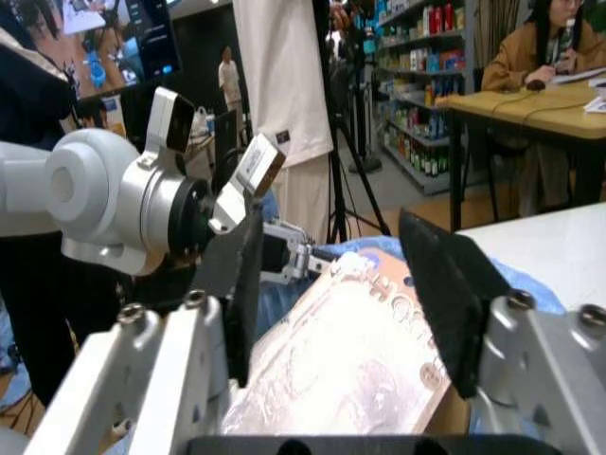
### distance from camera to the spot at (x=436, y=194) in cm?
280

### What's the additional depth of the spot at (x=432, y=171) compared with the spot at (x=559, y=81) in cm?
131

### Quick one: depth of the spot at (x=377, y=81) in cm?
459

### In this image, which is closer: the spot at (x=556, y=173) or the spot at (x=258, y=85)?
spot at (x=258, y=85)

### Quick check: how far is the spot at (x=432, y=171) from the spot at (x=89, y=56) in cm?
273

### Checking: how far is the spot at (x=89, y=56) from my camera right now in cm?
181

